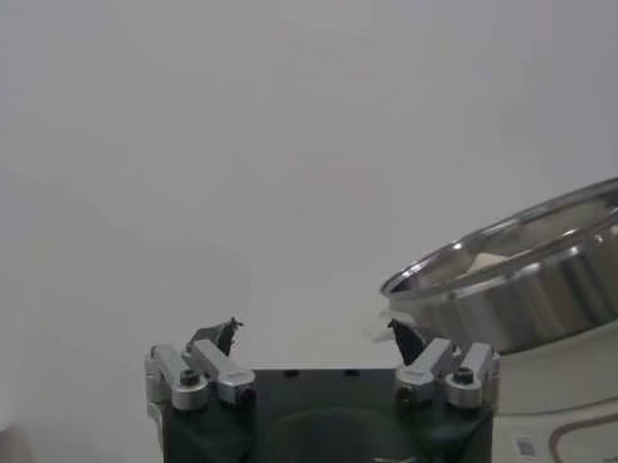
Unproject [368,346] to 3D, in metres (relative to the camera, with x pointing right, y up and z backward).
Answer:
(0.103, -0.202, -0.732)

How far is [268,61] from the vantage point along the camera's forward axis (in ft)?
2.467

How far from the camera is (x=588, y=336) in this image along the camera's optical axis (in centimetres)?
31.4

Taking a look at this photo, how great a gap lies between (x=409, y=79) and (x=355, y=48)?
4.71 inches

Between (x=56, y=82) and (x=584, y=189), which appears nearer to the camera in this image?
(x=584, y=189)

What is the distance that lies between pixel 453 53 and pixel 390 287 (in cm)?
55.8

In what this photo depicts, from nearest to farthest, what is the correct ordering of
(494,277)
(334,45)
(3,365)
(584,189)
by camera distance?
(494,277)
(584,189)
(3,365)
(334,45)

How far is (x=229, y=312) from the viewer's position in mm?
704

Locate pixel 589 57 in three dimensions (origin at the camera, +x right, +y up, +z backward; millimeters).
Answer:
(591, 367, -889)

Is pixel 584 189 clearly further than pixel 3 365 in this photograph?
No

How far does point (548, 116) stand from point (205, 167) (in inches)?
27.04

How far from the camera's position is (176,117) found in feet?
2.337

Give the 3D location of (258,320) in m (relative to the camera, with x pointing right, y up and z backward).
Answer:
(-0.087, -0.153, -0.710)

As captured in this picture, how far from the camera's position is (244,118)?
0.736 meters

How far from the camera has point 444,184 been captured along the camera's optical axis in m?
0.791

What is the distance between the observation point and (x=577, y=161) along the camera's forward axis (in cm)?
84.9

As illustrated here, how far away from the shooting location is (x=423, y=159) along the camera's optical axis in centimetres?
78.9

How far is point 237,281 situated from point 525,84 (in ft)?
2.272

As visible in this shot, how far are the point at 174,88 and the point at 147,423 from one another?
568 mm

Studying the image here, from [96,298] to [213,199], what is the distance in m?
0.254

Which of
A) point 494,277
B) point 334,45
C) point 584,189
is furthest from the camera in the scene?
point 334,45

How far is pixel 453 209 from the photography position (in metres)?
0.788

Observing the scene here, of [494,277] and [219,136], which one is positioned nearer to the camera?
[494,277]
